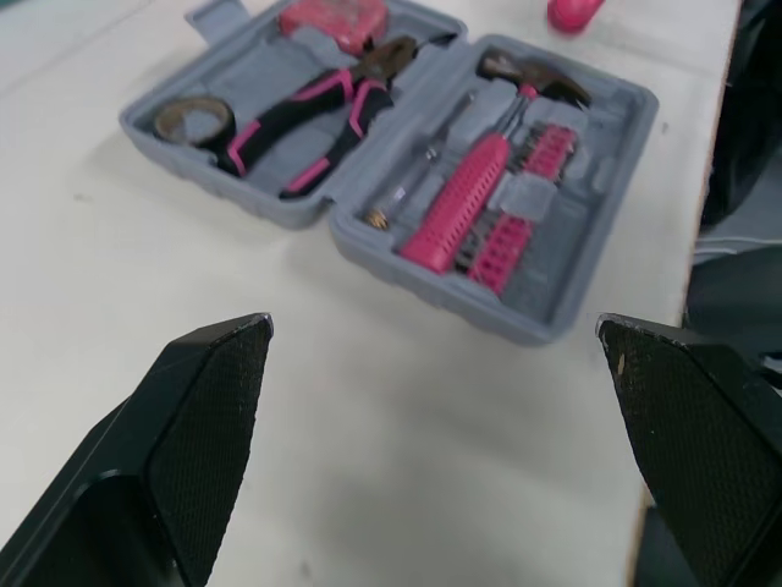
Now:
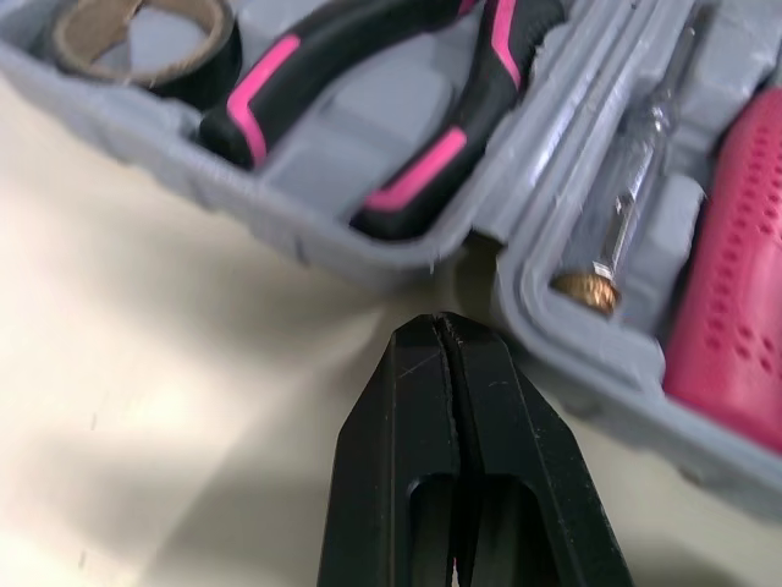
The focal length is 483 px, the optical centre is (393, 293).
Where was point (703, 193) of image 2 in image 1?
[444, 182]
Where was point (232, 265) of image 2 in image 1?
[231, 218]
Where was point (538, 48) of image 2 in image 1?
[371, 120]
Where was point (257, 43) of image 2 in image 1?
[242, 125]
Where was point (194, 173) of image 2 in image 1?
[215, 179]
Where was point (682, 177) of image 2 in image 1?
[431, 176]
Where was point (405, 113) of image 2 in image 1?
[306, 152]
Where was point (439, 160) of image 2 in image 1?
[315, 171]
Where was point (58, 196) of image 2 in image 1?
[155, 191]
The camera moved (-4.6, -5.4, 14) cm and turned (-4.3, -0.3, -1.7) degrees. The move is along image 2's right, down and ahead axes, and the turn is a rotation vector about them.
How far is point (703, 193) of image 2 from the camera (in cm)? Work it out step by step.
Same point in image 1: (444, 182)
Lens distortion: small
Corrected for the turn = (444, 182) rotated by (4.3, 0.3, 1.7) degrees = (452, 145)
Disparity in x = 452 - 703 = -251 px
Pixels from centre = 452 - 393 = 59 px
Depth = (focal length * move right - pixels from centre * move ahead) / disparity = (483 * (-4.6) - 59 * 14) / (-251) = (-2221.8 - 826) / (-251) = -3047.8 / (-251) = 12.1 cm
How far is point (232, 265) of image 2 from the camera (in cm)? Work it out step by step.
Same point in image 1: (231, 218)
Lens distortion: small
Corrected for the turn = (231, 218) rotated by (4.3, 0.3, 1.7) degrees = (234, 176)
Disparity in y = 176 - 265 = -89 px
Pixels from centre = 176 - 293 = -117 px
Depth = (focal length * move down - pixels from centre * move ahead) / disparity = (483 * (-5.4) - (-117) * 14) / (-89) = (-2608.2 - (-1638)) / (-89) = -970.2 / (-89) = 10.9 cm
